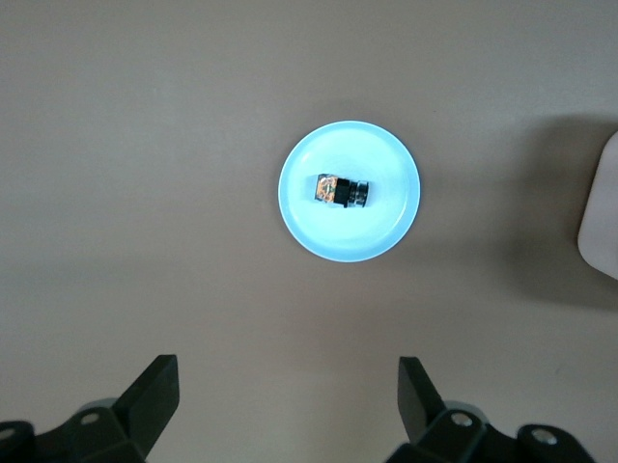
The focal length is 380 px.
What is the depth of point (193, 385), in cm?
58.3
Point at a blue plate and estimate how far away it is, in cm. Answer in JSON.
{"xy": [352, 149], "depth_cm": 49.2}
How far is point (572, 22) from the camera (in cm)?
45.5
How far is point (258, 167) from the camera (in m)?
0.510
